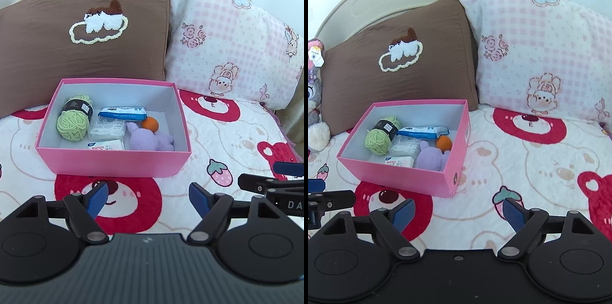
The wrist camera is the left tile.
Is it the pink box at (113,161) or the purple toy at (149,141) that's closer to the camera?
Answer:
the pink box
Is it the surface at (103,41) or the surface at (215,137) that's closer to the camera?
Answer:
the surface at (103,41)
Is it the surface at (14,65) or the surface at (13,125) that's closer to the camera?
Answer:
the surface at (14,65)
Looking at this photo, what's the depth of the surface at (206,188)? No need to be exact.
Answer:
39 cm
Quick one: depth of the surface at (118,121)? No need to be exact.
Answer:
42 cm
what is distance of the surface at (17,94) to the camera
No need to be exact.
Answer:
37 cm
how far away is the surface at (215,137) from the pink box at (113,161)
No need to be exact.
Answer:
30 cm
